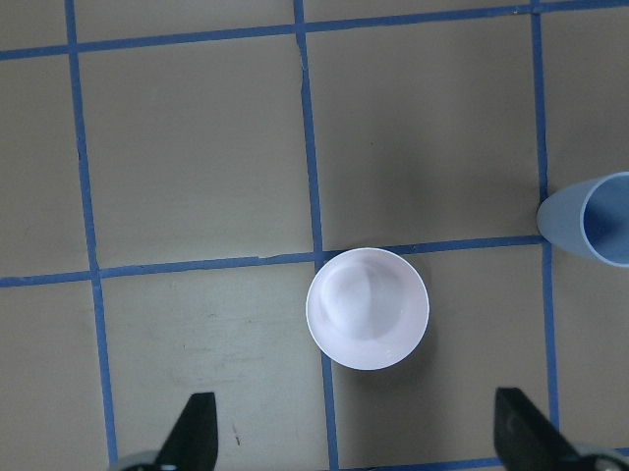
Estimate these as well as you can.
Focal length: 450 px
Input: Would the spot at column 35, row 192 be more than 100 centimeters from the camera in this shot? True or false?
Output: False.
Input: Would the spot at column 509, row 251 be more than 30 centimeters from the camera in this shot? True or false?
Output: True.
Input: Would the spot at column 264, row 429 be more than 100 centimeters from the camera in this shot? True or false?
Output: False.
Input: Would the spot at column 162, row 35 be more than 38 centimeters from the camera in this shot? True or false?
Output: True.
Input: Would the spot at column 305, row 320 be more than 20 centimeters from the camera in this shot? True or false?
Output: True.
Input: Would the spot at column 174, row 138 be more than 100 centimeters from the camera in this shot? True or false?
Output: False.
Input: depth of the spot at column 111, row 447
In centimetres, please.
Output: Its depth is about 49.6 centimeters.
